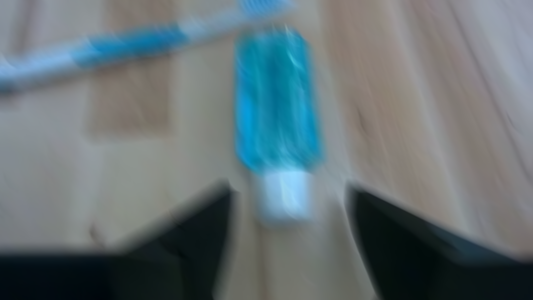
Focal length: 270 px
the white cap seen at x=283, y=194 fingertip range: 0.008 meters
